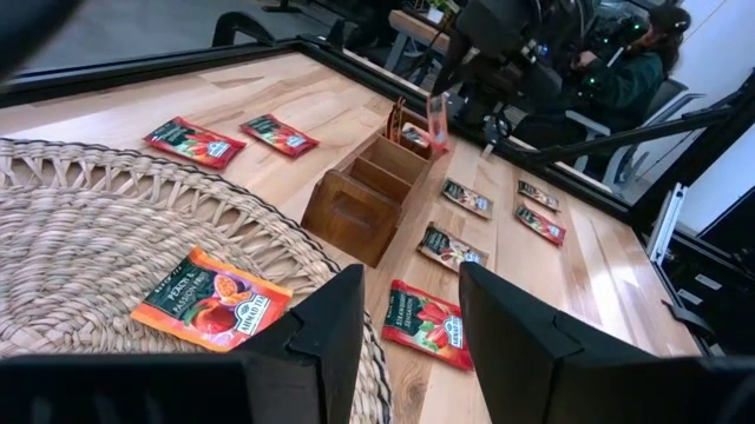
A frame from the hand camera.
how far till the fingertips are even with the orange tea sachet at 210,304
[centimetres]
10.4 cm.

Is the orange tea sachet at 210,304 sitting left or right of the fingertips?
Left.

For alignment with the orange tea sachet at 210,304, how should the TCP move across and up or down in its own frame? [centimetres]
Left: 11.4 cm, then down: 7.6 cm.

